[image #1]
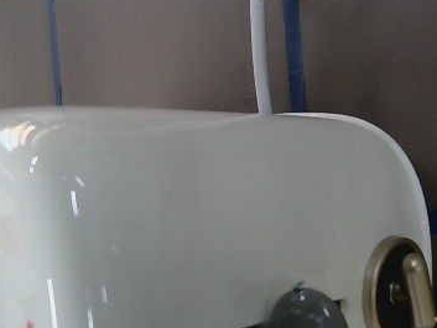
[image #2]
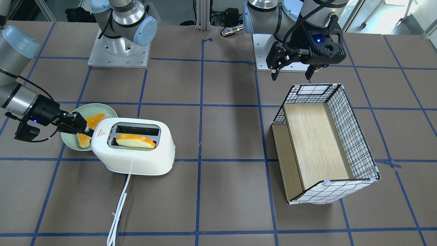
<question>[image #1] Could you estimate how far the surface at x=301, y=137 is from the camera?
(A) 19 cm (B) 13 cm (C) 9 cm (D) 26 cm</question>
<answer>A</answer>
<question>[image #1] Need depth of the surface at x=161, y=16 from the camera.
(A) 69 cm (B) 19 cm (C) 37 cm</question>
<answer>C</answer>
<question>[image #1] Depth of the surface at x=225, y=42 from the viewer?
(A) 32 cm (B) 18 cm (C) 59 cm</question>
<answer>A</answer>
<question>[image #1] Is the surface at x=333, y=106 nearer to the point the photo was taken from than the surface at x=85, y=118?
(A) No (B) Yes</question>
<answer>A</answer>
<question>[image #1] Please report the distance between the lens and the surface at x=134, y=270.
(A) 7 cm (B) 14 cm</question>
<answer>B</answer>
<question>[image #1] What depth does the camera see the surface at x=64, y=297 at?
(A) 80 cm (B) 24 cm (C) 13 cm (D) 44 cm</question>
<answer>C</answer>
